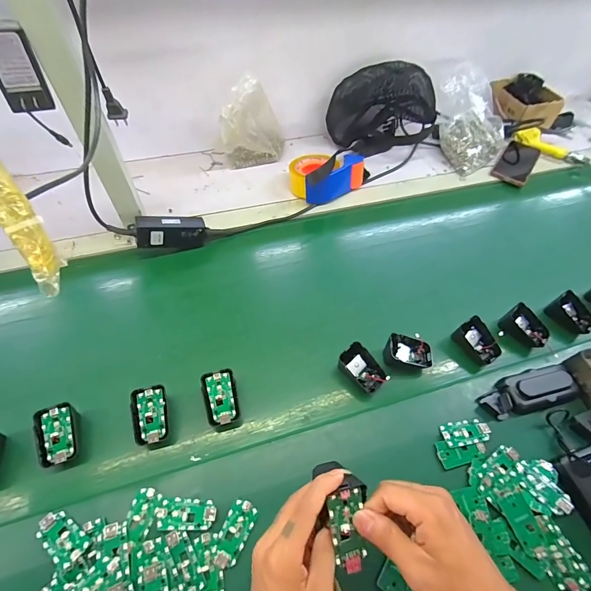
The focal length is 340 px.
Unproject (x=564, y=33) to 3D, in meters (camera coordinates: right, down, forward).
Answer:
(0.780, -0.760, 0.981)

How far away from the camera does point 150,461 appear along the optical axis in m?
0.427

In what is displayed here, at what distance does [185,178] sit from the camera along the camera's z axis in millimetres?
761

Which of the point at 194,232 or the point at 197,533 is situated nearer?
the point at 197,533

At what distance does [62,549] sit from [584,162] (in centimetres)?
122.0

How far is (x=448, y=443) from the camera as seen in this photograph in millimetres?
443

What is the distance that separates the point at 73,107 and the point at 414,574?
24.89 inches

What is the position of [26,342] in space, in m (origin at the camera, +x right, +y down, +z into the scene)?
(-0.430, 0.076, 0.540)

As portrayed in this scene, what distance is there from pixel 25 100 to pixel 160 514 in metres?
0.510

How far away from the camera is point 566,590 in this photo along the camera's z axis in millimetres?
373

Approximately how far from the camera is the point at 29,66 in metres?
0.390

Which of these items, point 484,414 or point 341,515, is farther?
point 484,414

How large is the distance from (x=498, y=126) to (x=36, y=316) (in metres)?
1.016

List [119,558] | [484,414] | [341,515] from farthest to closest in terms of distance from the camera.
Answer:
1. [484,414]
2. [119,558]
3. [341,515]

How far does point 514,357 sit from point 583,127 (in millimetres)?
820

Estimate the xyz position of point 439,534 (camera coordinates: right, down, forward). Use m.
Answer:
(0.110, 0.182, 0.257)

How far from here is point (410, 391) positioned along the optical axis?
1.655 feet

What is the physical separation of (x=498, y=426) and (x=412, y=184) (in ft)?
1.769

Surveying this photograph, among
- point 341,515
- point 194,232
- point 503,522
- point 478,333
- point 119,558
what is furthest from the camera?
point 194,232

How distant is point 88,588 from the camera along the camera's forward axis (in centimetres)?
33.7

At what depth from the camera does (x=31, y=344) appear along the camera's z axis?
0.538 metres

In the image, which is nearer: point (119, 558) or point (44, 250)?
point (44, 250)

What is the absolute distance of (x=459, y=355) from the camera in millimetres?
535
